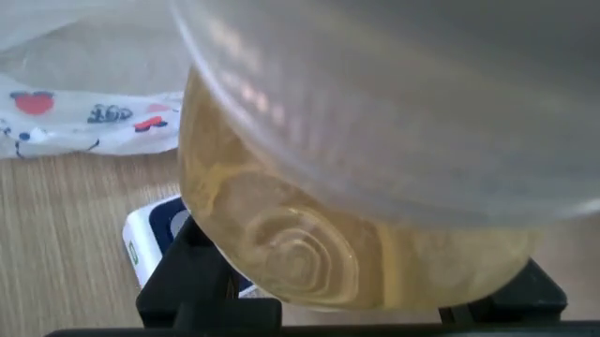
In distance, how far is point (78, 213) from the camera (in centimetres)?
25.4

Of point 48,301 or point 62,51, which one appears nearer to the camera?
point 48,301

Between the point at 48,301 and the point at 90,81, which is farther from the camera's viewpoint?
the point at 90,81

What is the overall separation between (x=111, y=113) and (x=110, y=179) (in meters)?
0.070

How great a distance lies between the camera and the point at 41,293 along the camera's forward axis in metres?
0.222

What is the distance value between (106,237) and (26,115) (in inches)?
4.78

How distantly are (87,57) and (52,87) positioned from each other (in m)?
0.052

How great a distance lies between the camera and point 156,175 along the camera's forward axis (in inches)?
11.76

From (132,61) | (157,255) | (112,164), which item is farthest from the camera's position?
(132,61)

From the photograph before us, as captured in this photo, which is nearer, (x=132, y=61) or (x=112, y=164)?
(x=112, y=164)

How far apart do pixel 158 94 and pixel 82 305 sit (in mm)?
216

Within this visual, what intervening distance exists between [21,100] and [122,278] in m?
0.177

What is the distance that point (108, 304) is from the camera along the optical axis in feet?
0.773

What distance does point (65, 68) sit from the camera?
11.87 inches

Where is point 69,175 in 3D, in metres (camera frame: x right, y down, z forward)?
(-0.200, 0.007, 0.264)

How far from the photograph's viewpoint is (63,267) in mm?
234

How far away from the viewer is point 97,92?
12.03 inches

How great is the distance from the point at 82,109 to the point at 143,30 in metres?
0.135

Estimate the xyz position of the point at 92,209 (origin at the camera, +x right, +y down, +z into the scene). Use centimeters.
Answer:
(-17.8, 3.6, 26.1)

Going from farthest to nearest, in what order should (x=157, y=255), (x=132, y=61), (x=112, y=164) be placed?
(x=132, y=61) > (x=112, y=164) > (x=157, y=255)

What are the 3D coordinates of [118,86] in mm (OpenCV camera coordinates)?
(-190, -85, 320)

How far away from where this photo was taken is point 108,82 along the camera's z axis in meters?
0.316

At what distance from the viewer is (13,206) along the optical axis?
237mm
